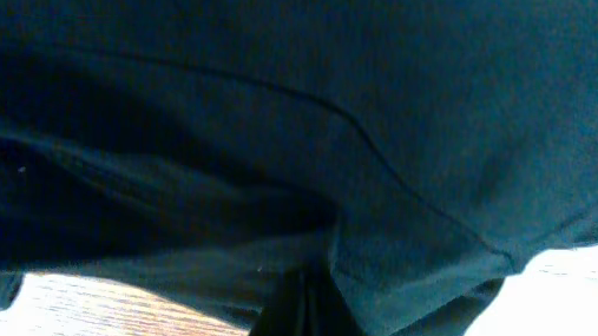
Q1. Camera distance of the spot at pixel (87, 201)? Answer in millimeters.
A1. Looks like 120 millimeters.

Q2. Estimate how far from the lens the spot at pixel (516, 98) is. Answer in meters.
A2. 0.103 meters, roughly.

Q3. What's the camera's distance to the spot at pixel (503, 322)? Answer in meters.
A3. 0.124 meters, roughly.

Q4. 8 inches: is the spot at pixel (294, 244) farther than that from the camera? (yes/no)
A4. no

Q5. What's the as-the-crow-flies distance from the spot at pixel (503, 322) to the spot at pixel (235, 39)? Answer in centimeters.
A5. Roughly 12.1 centimeters.

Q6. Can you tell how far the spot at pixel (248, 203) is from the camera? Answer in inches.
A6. Around 4.5 inches.

